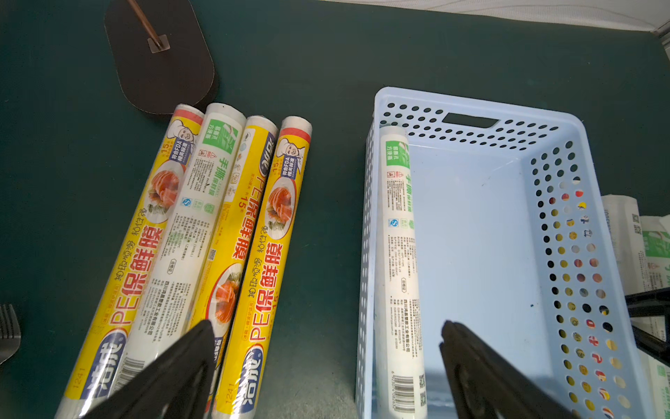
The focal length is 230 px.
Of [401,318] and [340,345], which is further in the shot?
[340,345]

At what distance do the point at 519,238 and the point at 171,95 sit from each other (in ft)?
1.619

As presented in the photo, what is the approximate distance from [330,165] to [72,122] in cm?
34.2

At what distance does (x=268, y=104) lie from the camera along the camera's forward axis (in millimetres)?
336

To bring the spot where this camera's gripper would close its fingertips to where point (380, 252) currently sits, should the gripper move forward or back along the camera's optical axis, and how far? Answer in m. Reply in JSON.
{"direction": "forward", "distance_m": 0.150}

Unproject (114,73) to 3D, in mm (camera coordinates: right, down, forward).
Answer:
(-306, -172, 329)

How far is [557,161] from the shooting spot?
0.289 m

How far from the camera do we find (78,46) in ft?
1.098

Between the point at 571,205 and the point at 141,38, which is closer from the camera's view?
the point at 571,205

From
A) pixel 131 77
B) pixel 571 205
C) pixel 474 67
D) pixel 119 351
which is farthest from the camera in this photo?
pixel 474 67

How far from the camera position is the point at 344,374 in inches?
10.14

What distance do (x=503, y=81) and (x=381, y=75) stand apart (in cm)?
20.1

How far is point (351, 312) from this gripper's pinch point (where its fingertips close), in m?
0.193

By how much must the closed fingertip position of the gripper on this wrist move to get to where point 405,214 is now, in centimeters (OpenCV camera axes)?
(7.9, -4.0, 15.8)

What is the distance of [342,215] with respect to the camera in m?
0.304

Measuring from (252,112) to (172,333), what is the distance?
0.862 ft

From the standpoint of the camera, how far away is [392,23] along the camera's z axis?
395 mm

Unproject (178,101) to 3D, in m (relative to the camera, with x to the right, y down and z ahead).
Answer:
(-0.201, -0.126, 0.306)

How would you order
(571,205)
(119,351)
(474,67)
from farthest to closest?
(474,67)
(571,205)
(119,351)

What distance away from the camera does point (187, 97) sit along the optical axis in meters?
0.308

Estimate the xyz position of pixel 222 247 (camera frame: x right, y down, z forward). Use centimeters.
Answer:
(-11.4, 4.2, 24.4)

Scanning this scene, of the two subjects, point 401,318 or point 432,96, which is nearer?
point 401,318

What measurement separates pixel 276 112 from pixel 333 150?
96 mm

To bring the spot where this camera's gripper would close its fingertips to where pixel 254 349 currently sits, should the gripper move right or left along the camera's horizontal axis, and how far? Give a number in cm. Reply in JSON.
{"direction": "left", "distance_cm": 7.5}

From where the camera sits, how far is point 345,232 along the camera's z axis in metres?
0.298

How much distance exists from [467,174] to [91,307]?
480mm

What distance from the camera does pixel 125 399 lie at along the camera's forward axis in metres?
0.059
